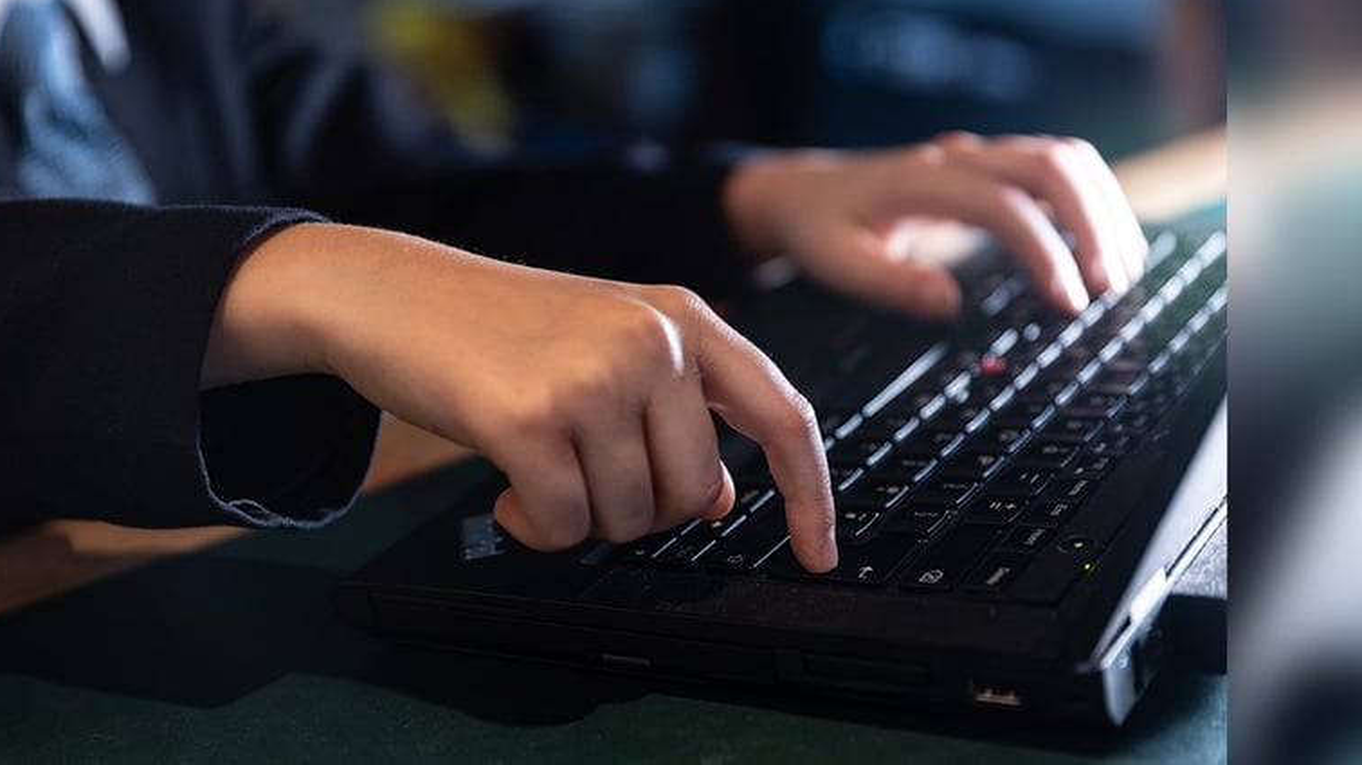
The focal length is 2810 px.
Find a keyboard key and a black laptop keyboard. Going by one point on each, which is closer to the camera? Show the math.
Keyboard key: pixel (948, 558), depth ≈ 73.3 cm
Black laptop keyboard: pixel (988, 438), depth ≈ 82.8 cm
Depths: 73.3 < 82.8
Closer to the camera: keyboard key
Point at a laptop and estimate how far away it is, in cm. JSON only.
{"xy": [932, 510], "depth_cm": 76.7}
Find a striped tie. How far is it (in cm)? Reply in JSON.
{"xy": [62, 112], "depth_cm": 112.4}
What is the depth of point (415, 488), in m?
0.931
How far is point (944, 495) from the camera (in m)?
0.778
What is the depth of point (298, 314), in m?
0.761
